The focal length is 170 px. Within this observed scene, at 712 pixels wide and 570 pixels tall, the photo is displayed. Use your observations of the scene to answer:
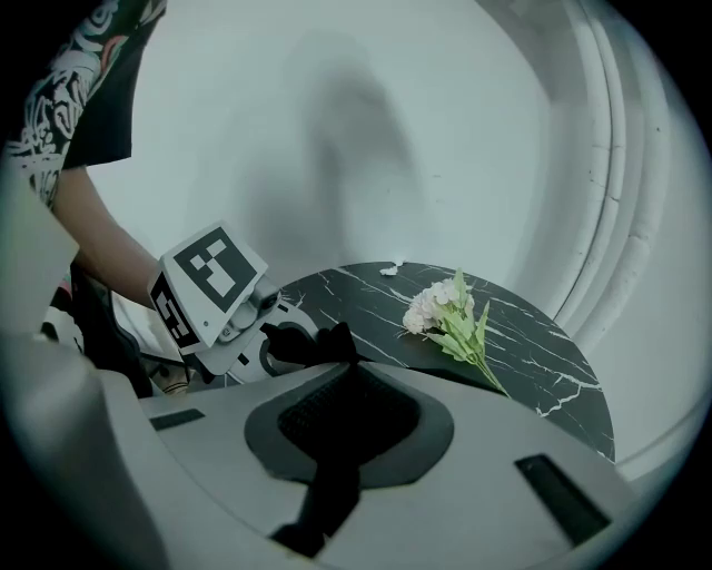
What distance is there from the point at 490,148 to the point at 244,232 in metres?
0.860

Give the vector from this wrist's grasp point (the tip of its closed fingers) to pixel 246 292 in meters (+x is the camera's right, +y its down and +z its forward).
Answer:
(-0.079, -0.045, 0.013)

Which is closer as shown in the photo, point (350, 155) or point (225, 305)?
point (225, 305)

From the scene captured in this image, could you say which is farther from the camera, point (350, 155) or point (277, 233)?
point (277, 233)

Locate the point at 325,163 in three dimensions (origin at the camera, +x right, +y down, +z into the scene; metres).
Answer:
(-0.082, -0.329, 0.404)

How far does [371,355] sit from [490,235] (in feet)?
2.168

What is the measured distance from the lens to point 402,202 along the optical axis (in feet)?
1.568

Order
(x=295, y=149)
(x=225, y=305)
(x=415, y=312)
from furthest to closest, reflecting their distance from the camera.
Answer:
(x=295, y=149)
(x=415, y=312)
(x=225, y=305)

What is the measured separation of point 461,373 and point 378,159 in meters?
0.537

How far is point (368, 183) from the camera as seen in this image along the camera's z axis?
1.460 feet

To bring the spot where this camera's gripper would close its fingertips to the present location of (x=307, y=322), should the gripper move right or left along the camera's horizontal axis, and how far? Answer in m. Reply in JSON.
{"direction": "left", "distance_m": 0.050}

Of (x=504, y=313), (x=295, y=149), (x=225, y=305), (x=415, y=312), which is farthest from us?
(x=295, y=149)

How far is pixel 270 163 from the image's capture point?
0.379 m

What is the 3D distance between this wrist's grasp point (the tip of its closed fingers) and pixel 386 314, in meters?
0.248

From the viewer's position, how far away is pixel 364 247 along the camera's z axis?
540mm

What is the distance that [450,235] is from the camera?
21.24 inches

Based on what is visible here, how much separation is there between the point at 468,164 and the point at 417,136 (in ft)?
0.647

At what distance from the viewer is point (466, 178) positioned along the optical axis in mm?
444

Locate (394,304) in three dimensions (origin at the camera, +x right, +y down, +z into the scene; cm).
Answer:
(8.8, 5.0, 37.1)

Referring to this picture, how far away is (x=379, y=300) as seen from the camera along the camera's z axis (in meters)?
0.387

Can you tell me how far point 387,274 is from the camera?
48.3 cm

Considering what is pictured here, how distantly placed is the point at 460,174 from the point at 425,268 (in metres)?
0.336

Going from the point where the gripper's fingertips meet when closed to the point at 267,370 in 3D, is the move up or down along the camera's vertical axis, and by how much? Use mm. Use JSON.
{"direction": "down", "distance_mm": 25}

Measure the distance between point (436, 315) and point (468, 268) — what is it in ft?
1.614

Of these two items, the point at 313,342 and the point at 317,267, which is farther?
the point at 317,267

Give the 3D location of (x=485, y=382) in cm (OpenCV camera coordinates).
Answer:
(20.1, 15.4, 19.8)

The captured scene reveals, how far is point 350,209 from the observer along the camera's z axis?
0.478 m
